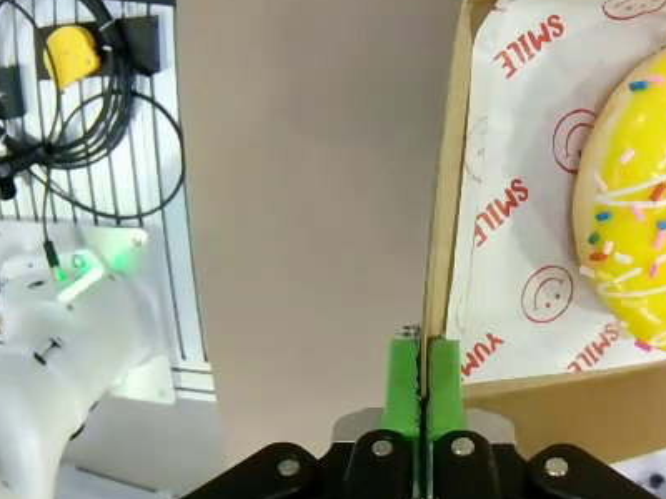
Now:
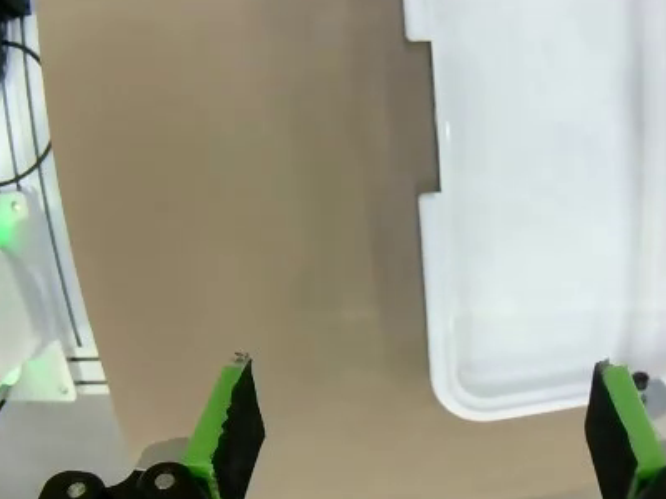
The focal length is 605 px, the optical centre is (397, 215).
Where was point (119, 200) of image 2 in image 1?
[250, 286]
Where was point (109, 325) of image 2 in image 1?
[227, 377]
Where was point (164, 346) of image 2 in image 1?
[273, 399]
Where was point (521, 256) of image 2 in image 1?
hidden
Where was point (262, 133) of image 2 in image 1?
[383, 252]
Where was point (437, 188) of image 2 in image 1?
hidden
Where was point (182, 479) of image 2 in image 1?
on the gripper
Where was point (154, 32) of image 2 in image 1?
[294, 154]
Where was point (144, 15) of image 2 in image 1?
[286, 138]
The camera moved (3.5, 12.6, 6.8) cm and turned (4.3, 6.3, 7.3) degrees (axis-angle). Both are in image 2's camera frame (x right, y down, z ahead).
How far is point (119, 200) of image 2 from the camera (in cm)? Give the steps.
Same point in image 1: (250, 286)
Lens distortion: too large to triangulate
Depth by eye ≈ 40.7 cm
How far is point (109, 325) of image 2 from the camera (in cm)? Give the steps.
Same point in image 1: (227, 377)
Lens distortion: too large to triangulate
Depth by eye ≈ 43.4 cm
